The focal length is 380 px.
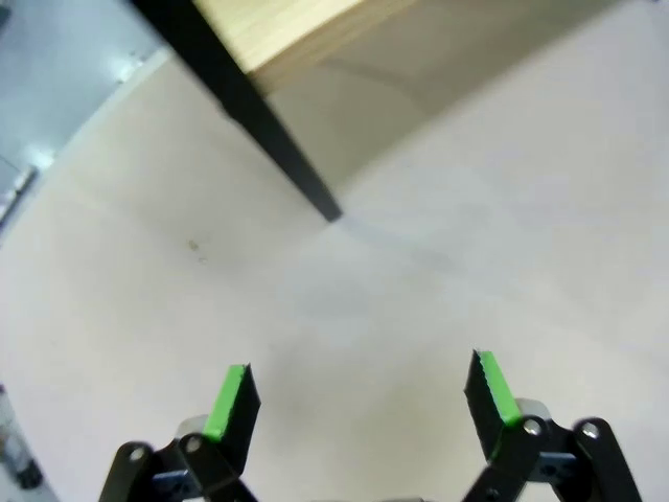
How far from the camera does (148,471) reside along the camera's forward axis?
7.5cm

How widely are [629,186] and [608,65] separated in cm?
10.7

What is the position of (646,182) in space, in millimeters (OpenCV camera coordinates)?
(234, -56, 212)

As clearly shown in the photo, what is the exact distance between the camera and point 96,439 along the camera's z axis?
258 mm

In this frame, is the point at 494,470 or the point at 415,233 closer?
the point at 494,470

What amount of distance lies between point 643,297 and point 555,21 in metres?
0.23

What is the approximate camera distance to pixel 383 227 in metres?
0.24

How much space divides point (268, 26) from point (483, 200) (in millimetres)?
185

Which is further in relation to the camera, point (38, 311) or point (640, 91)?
point (38, 311)

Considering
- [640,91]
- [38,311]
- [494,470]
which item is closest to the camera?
[494,470]

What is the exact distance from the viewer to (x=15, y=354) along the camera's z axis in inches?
11.10

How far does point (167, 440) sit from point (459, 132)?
31.0 centimetres

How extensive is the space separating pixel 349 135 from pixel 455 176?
76 mm

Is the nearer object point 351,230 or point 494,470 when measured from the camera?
point 494,470

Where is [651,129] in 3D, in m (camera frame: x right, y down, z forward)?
(0.253, -0.102, 0.214)

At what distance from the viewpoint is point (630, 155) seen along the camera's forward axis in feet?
0.71

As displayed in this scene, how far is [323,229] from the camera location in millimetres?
245

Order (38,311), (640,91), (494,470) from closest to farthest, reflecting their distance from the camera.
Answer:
1. (494,470)
2. (640,91)
3. (38,311)

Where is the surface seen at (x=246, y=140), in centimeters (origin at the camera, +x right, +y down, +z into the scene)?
(-6.4, -8.4, 26.0)

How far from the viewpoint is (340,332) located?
0.24 m

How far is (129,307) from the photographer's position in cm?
26.2

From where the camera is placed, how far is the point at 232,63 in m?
0.08

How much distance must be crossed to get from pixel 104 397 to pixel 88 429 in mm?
43
